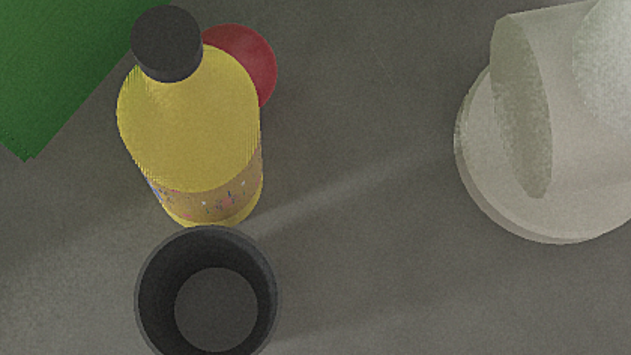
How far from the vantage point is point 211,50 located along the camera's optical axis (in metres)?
0.529

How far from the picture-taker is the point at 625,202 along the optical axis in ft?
2.277

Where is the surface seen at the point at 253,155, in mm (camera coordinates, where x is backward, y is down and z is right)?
(-575, -12, -35)

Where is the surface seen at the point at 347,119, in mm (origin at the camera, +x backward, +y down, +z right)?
(-734, -42, 23)

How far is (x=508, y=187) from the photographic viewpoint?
2.273 ft

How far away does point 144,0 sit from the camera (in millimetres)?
700

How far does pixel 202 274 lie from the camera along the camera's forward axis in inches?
27.70

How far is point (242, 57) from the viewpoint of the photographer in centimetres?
67.2

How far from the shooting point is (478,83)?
27.88 inches

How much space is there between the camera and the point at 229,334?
2.284 ft

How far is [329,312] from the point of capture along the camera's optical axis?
70.6 cm
